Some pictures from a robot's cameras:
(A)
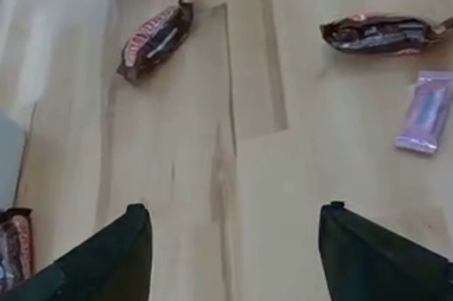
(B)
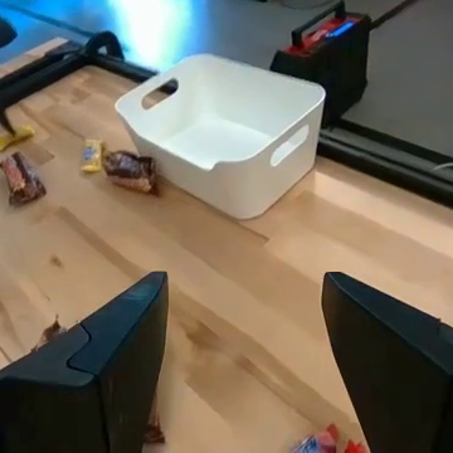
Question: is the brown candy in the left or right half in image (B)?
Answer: left

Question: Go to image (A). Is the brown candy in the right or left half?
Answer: right

